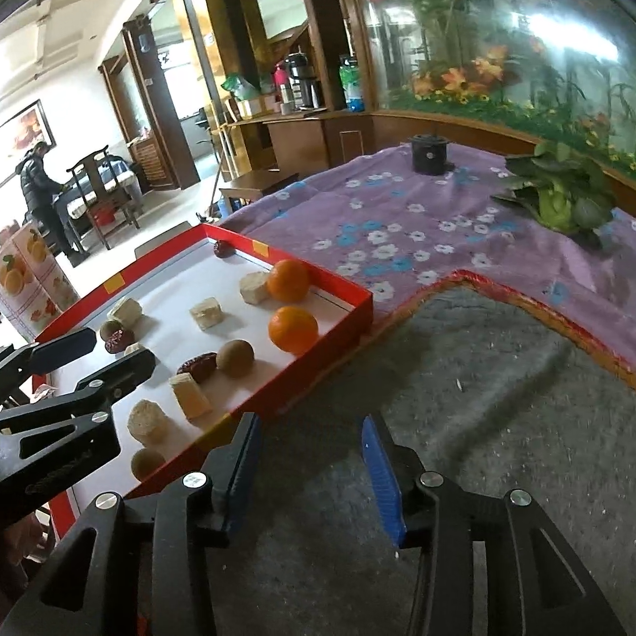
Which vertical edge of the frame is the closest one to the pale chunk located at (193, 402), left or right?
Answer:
Left.
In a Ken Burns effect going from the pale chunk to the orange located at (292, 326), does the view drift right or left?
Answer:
Right.
